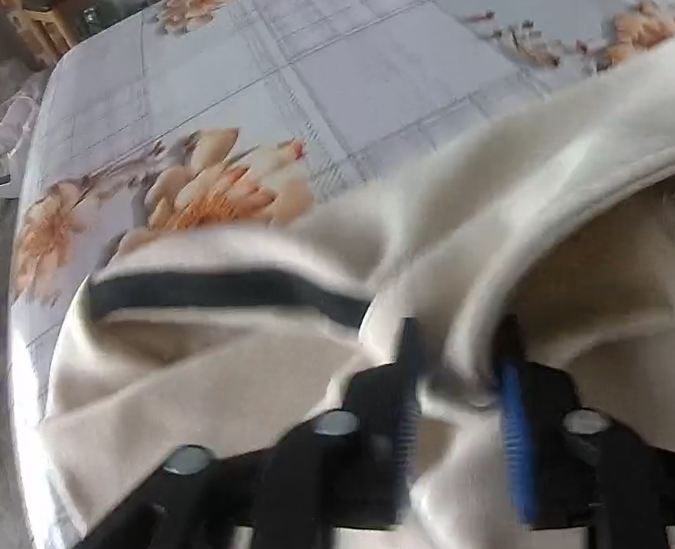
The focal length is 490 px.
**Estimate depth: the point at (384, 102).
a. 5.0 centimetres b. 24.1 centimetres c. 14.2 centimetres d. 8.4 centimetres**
b.

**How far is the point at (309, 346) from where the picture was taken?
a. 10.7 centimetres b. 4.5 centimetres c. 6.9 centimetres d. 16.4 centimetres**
d.

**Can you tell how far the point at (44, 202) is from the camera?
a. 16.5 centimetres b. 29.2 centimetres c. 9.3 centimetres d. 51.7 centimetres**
b.

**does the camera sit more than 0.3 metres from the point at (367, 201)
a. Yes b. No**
b.

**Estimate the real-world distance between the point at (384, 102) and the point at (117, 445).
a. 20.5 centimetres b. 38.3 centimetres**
a.

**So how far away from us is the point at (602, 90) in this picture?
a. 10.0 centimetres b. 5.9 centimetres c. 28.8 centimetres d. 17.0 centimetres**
d.

